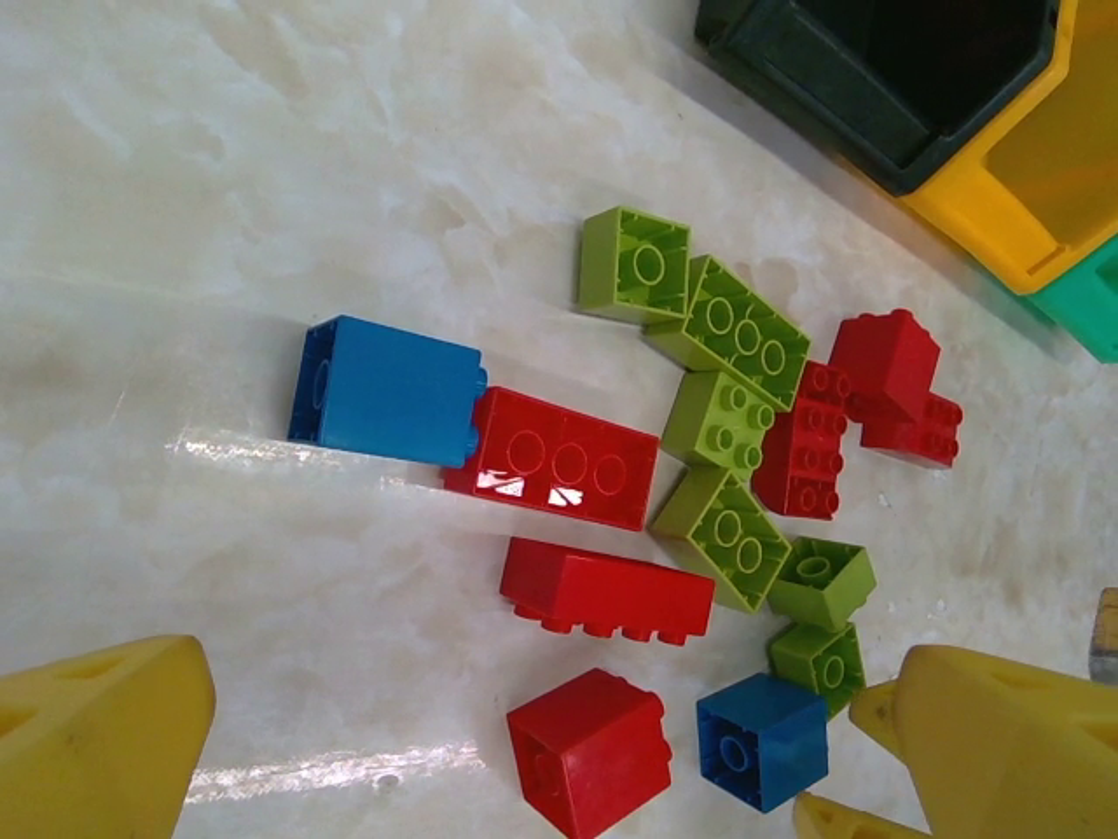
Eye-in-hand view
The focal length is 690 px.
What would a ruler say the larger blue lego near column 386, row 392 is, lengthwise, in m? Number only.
0.047
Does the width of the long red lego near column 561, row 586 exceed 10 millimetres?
yep
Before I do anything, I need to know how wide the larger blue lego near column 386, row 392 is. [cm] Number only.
3.1
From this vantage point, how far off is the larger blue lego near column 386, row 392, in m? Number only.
0.167
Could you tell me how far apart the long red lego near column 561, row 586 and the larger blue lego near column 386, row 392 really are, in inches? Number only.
3.0
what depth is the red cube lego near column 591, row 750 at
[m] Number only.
0.204
